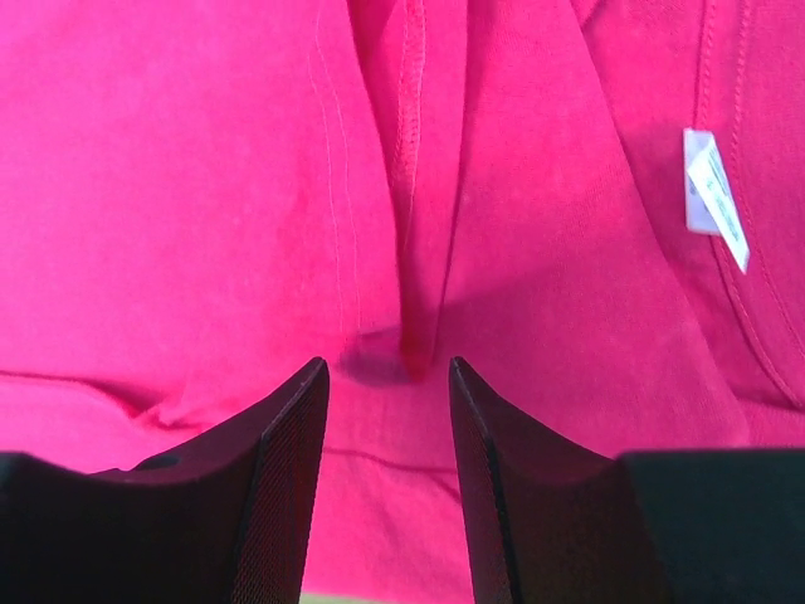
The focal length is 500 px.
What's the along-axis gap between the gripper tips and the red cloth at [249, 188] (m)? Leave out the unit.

0.064

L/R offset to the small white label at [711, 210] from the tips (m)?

0.068 to the right

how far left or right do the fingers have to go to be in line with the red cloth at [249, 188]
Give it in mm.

49 to the left

